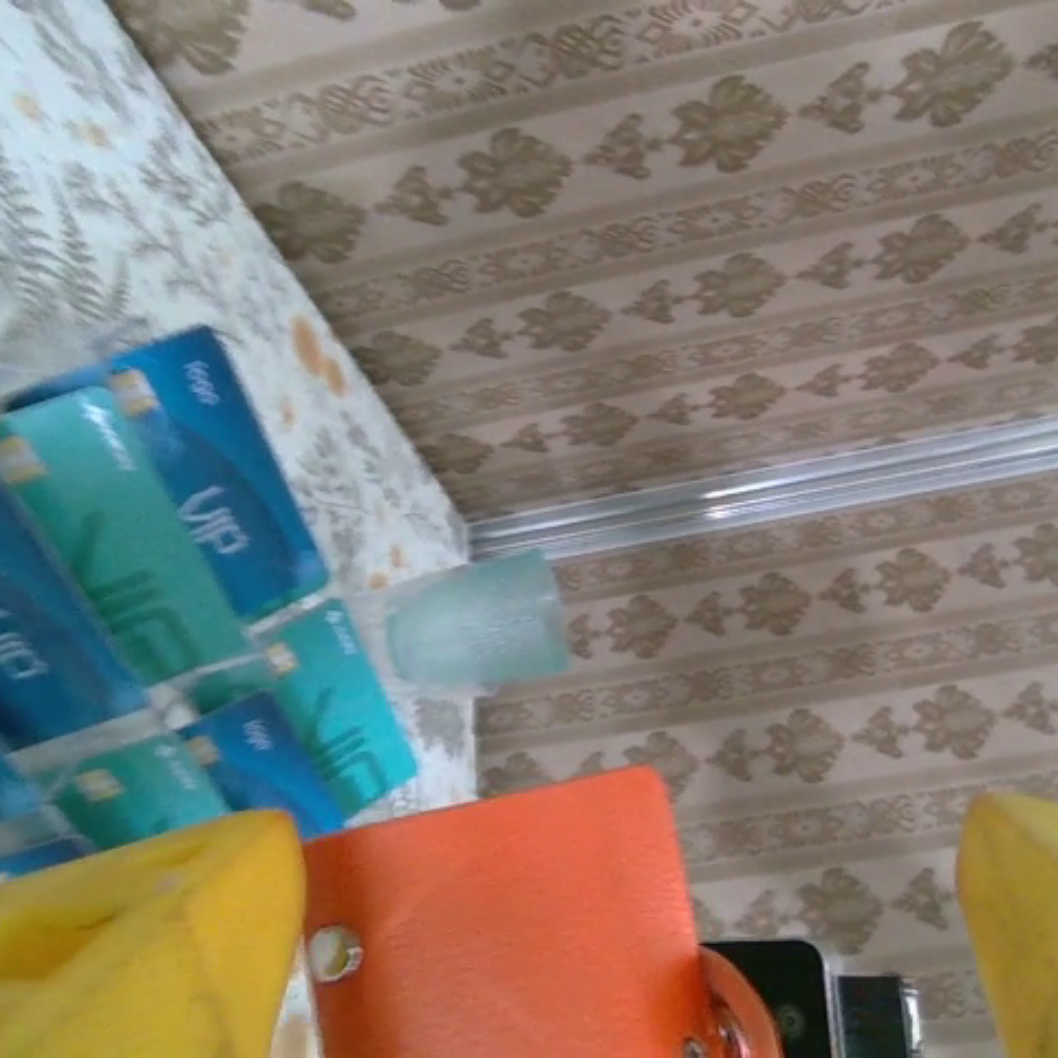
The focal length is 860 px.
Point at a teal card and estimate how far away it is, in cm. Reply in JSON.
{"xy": [69, 457], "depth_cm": 21.3}
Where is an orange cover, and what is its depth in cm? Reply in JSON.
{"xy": [521, 924], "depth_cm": 12.6}
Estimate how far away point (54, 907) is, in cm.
7.1
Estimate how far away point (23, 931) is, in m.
0.071
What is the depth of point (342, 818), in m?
0.299
